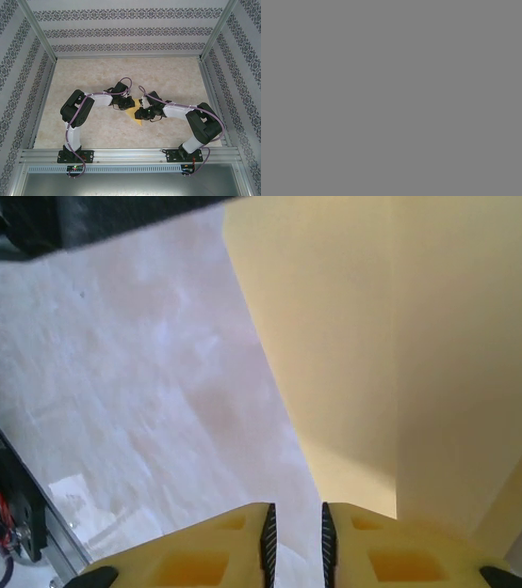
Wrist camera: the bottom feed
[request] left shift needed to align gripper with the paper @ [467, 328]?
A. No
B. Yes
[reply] A
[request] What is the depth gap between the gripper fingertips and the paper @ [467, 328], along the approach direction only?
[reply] 1.2 centimeters
